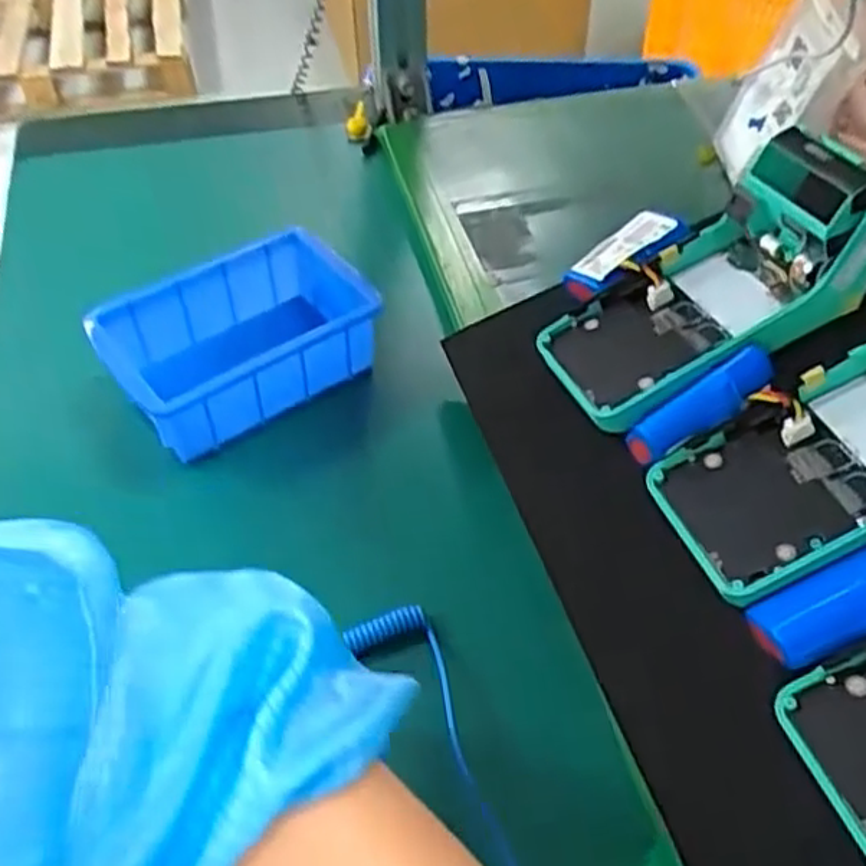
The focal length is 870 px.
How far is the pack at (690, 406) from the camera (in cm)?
38.7
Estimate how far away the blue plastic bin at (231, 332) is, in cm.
50.3
